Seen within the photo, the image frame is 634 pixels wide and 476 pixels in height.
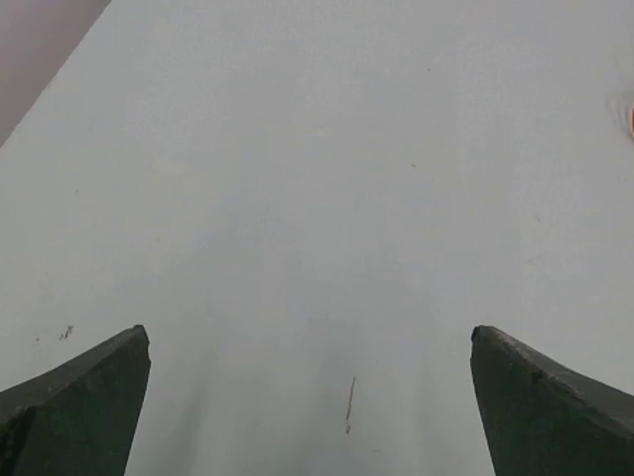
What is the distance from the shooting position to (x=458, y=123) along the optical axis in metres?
0.337

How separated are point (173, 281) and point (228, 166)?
0.083m

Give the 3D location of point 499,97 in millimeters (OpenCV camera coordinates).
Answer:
(112, -86, 350)

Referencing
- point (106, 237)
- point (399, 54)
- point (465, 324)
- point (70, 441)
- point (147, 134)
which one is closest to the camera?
point (70, 441)

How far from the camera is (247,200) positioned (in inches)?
12.07

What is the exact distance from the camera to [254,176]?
31.8 cm

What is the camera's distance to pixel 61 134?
352 millimetres

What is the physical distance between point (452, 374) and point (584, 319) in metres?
0.067

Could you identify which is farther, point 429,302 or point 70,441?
point 429,302

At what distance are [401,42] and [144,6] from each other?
204mm

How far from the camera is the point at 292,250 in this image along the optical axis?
0.927 ft

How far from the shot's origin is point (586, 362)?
23.5cm

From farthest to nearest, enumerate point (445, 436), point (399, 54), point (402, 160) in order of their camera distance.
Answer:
1. point (399, 54)
2. point (402, 160)
3. point (445, 436)

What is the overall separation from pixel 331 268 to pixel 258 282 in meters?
0.036

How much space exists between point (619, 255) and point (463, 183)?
8.5cm

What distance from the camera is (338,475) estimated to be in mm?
211

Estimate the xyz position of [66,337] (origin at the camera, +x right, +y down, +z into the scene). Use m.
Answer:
(-0.118, 0.047, 0.258)

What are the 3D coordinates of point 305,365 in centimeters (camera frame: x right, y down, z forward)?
(-0.5, 5.6, 24.2)

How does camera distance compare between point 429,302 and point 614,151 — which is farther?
point 614,151

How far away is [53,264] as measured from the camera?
28.6 cm

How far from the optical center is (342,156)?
324mm

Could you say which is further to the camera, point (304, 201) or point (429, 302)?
point (304, 201)
